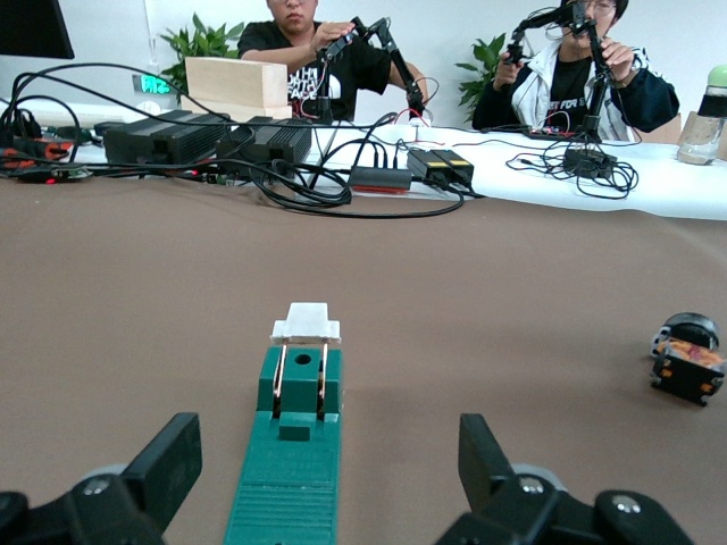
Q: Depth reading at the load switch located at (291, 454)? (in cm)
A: 19.9 cm
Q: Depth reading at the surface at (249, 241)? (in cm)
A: 47.6 cm
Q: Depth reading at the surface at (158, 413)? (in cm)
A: 25.8 cm
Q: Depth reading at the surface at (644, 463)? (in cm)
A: 24.6 cm
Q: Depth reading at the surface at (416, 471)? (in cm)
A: 23.3 cm
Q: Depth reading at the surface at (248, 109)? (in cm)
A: 106.2 cm
